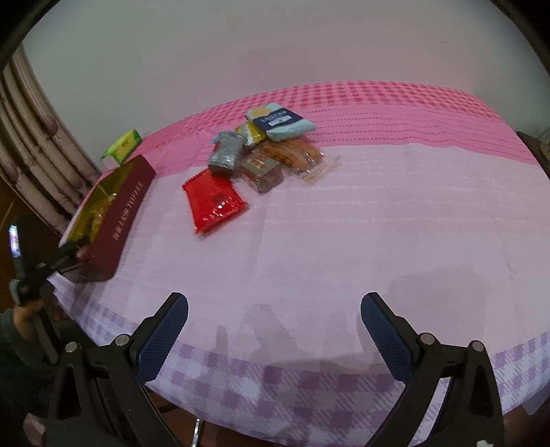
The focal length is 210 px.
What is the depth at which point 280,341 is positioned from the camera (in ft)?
0.446

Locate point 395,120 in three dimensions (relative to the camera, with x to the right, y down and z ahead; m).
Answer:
(0.181, -0.170, 0.248)

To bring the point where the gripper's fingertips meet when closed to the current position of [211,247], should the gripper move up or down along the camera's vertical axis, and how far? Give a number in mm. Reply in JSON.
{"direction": "up", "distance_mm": 23}

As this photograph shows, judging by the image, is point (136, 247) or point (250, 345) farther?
point (136, 247)

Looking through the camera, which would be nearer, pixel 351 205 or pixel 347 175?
pixel 351 205

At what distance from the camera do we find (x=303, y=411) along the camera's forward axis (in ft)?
0.332

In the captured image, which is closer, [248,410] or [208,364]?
[248,410]

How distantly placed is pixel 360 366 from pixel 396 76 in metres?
0.560

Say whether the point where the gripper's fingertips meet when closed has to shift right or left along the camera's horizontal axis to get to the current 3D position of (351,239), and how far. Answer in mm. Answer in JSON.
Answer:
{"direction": "right", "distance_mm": 62}

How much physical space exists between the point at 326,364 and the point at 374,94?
437 mm

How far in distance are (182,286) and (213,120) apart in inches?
15.54

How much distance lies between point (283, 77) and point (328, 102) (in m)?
0.176

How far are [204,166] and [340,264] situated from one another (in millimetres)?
253

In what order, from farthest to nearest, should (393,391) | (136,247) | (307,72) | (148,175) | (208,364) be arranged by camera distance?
1. (307,72)
2. (148,175)
3. (136,247)
4. (208,364)
5. (393,391)

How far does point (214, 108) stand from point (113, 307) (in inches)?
20.93

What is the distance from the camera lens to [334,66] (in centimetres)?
36.1

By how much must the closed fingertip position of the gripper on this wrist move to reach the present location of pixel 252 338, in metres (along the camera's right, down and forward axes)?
(-0.018, 0.041, 0.013)

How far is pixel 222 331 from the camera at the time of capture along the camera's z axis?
0.495ft

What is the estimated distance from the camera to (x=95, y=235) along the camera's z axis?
0.678 ft

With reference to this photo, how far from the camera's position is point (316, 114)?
0.308m

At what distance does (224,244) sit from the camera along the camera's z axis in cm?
20.1

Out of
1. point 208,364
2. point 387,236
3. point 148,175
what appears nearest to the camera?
point 208,364

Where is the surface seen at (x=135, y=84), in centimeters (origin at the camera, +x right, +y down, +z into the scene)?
(-43.4, -46.6, 42.8)

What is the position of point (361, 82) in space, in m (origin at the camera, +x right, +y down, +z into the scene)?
(0.199, -0.348, 0.366)

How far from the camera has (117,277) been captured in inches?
8.82

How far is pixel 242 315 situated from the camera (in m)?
0.155

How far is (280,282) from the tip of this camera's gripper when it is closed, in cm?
3.4
